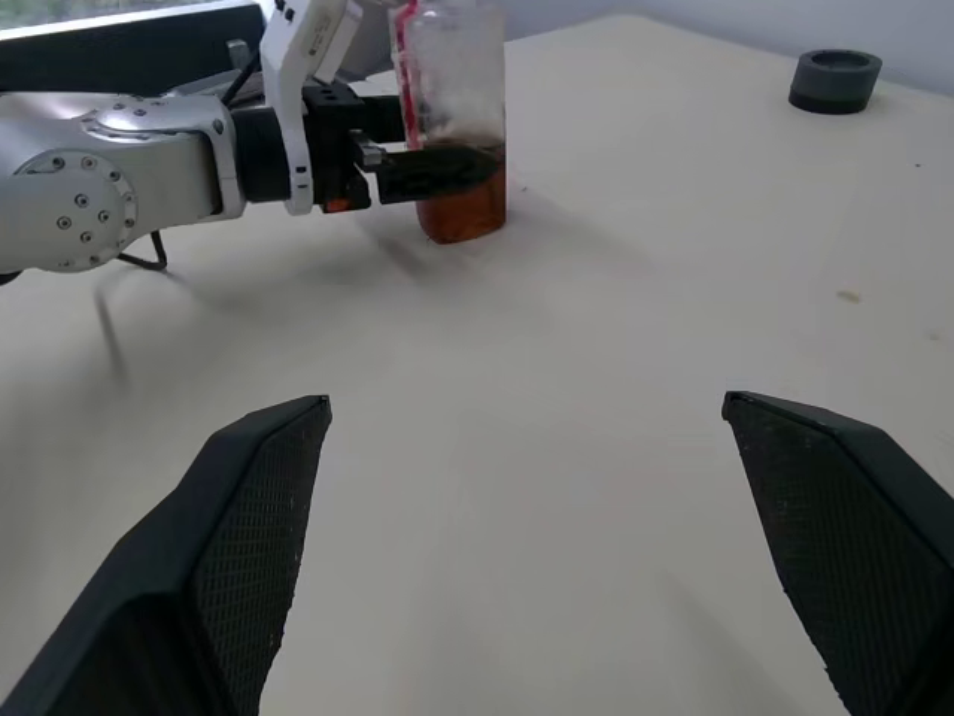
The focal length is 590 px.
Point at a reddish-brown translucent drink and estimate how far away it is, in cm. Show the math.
Pixel: (465, 209)
Edge pixels: (406, 122), (504, 121)
Size in the image = sqrt((504 - 406)^2 + (122 - 121)^2) = 98 px
True size: about 5.9 cm
Depth = focal length * true size / size in the image = 590 * 5.9 / 98 = 35.5 cm
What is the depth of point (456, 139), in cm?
34.5
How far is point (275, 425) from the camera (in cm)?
8.1
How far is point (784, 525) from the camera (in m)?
0.085
